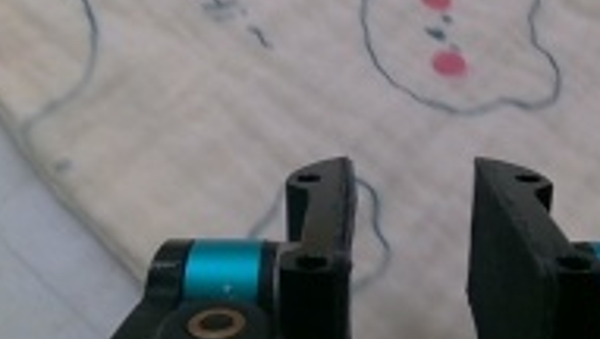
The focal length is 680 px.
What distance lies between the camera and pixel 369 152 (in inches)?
5.97

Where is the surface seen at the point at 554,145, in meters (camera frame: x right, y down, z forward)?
(0.059, -0.005, 0.153)

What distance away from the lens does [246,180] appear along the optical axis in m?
0.147

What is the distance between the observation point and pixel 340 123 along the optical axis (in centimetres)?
15.6

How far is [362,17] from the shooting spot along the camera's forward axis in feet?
0.576

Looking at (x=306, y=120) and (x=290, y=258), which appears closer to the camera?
(x=290, y=258)

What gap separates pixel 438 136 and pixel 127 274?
0.241ft

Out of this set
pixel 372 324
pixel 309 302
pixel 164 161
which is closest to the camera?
pixel 309 302

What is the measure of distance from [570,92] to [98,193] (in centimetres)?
11.1

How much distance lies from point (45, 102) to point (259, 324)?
0.356 feet

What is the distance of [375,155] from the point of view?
0.151m

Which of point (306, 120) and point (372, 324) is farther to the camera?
point (306, 120)

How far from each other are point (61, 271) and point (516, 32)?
122 millimetres

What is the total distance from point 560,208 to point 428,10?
6.4 cm

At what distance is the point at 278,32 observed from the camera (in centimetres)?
17.2

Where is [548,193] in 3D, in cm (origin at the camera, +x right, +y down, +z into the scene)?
(3.4, 0.3, 9.2)

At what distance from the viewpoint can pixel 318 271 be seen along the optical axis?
0.238 ft

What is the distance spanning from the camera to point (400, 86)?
16.3 centimetres

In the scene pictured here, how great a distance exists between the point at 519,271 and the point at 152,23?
12.3cm

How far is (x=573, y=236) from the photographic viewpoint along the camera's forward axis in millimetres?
139

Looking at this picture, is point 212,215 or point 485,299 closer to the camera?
point 485,299

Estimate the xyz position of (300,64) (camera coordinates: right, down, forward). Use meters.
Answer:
(0.000, -0.025, 0.166)

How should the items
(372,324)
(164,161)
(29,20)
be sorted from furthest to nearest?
1. (29,20)
2. (164,161)
3. (372,324)
